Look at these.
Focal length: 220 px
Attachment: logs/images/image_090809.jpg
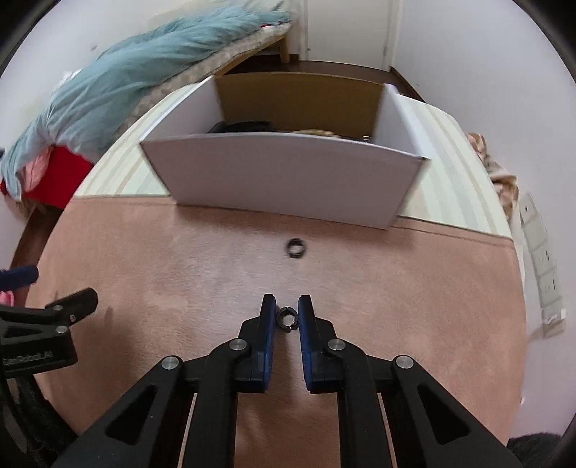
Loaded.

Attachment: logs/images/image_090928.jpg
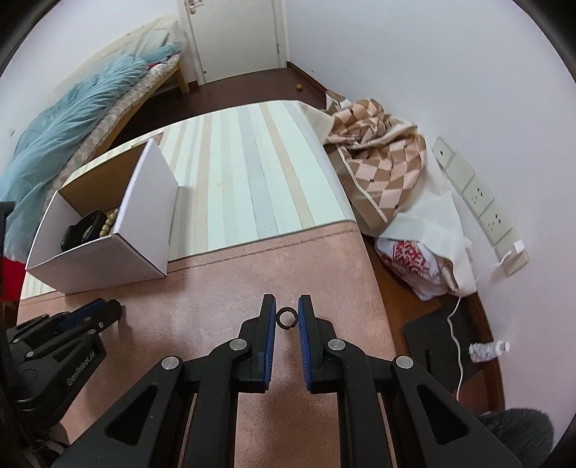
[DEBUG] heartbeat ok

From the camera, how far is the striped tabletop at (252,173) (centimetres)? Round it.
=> 23 cm.
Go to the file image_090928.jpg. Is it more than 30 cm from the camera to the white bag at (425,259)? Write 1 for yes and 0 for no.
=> 1
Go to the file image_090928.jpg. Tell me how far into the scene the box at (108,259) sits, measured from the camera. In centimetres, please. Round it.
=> 13 cm.
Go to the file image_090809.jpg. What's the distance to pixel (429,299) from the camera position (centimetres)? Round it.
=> 13 cm.
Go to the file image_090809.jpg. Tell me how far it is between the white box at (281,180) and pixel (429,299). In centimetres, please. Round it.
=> 13 cm.
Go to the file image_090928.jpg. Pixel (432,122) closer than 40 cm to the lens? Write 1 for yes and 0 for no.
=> 0
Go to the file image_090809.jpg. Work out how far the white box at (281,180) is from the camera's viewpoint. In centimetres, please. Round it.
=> 13 cm.
